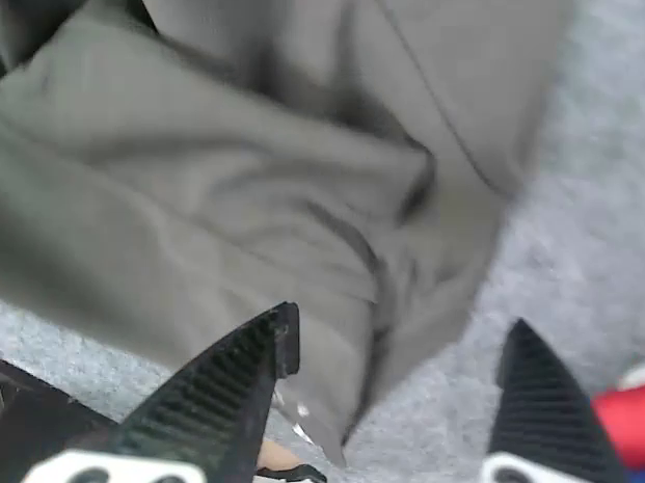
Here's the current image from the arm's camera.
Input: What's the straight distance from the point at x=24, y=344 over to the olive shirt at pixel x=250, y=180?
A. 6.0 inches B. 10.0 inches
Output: A.
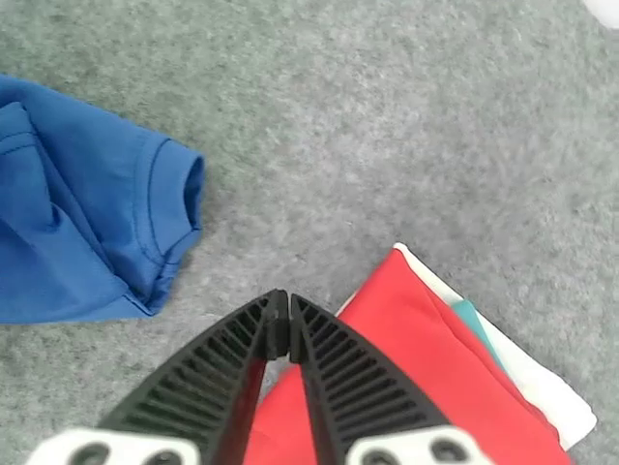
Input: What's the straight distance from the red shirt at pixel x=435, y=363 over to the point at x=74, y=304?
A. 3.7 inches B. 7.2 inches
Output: B.
